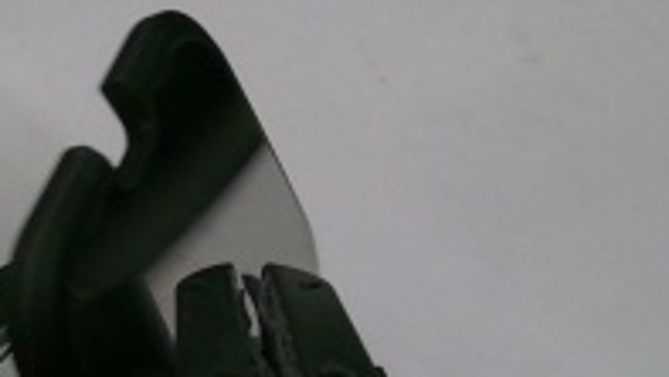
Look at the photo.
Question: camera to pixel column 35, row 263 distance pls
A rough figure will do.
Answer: 9 centimetres

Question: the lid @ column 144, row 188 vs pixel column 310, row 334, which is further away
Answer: The lid @ column 144, row 188

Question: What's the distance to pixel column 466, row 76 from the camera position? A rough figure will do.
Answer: 37 centimetres

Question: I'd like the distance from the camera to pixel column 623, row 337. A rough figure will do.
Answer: 27 centimetres

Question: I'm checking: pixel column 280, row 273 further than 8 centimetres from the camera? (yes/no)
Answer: Yes

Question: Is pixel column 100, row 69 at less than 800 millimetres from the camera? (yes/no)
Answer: Yes

